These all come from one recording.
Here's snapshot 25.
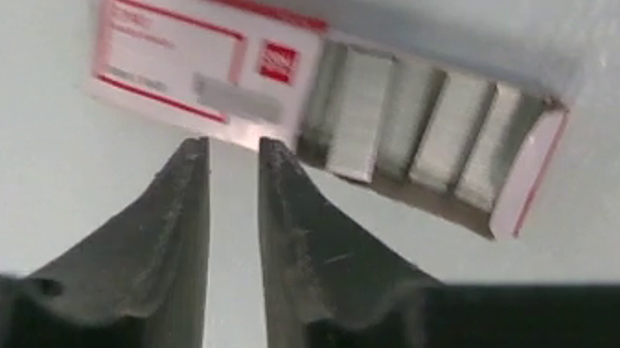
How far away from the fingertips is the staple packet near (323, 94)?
About 5.0 cm from the staple packet near (323, 94).
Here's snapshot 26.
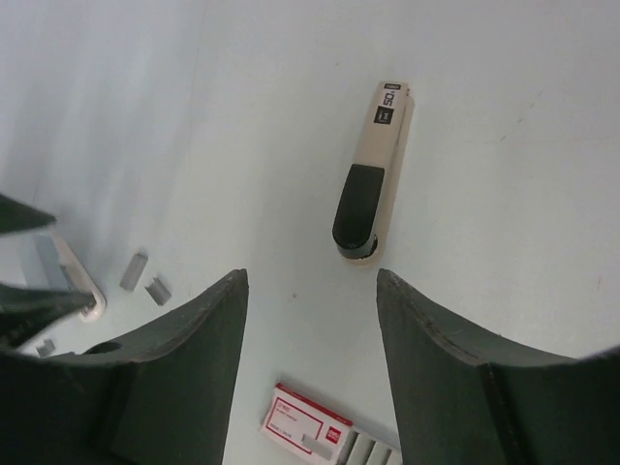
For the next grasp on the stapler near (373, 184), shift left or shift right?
Right.
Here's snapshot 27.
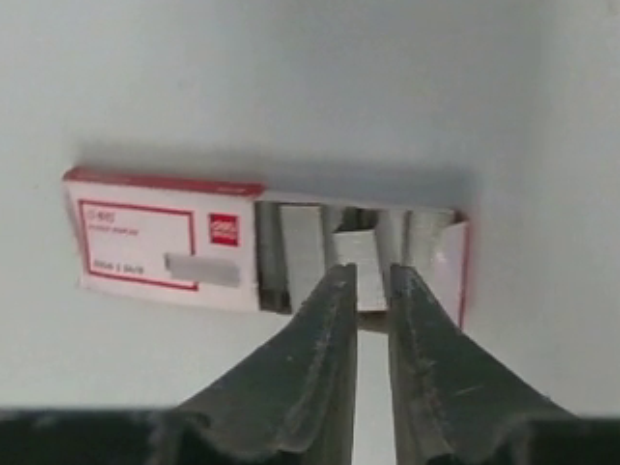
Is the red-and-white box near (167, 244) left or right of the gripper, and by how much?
It comes to 6.4 cm left.
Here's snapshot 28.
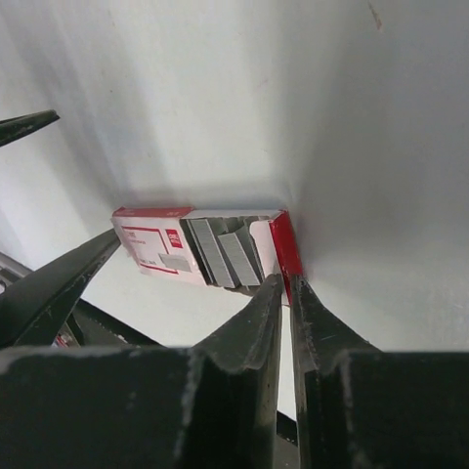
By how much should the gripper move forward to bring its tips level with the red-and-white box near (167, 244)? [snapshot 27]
Close to 5.4 cm.
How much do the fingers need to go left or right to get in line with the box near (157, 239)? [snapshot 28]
About 6.5 cm left, I think.
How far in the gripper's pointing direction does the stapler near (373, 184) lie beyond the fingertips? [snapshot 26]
Approx. 11.5 cm.
